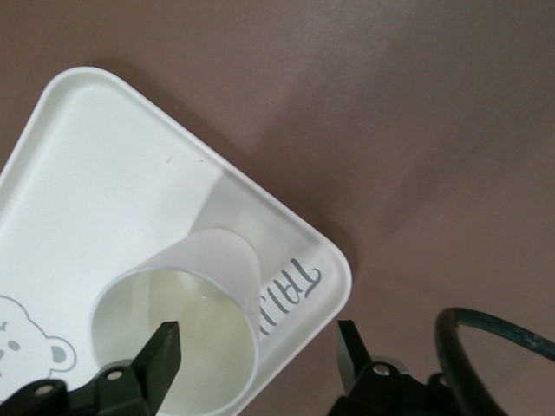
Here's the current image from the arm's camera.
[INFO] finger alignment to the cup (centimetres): 5.7 to the left, 0.6 up
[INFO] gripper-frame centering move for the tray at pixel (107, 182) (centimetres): 9.9 to the left, 7.1 up
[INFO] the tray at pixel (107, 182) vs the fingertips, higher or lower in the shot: higher
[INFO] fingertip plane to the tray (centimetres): 6.0
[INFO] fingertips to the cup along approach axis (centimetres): 4.5
